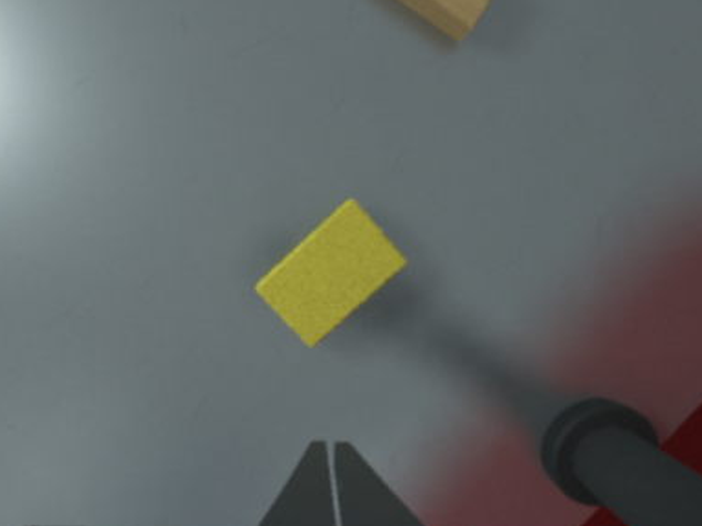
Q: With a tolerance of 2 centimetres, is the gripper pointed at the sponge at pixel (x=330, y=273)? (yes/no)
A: no
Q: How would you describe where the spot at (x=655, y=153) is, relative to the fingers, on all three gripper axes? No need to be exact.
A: 26 centimetres right, 13 centimetres up, 25 centimetres forward
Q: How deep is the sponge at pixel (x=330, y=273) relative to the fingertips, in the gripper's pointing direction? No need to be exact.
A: 21 centimetres
